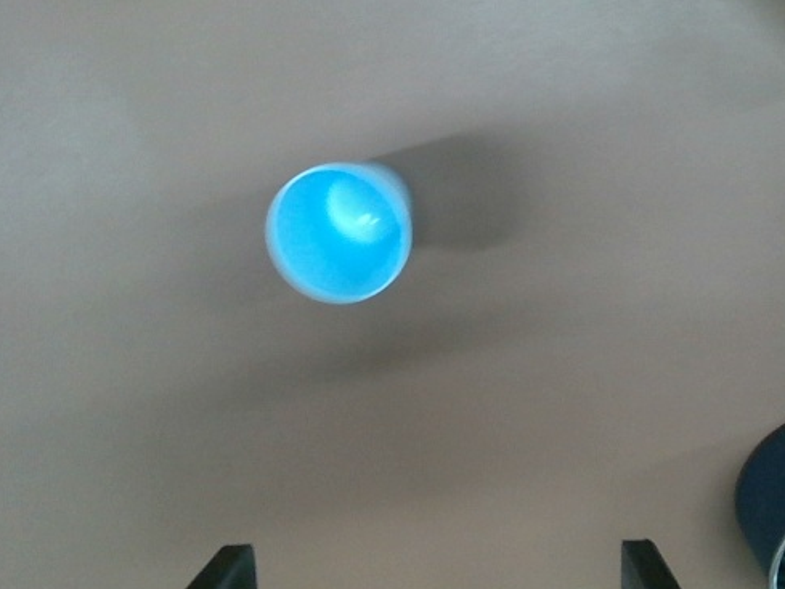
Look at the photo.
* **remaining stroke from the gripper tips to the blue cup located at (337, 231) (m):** 0.262
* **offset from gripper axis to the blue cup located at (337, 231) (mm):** 83 to the left and 91 up
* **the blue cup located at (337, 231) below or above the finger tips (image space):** above
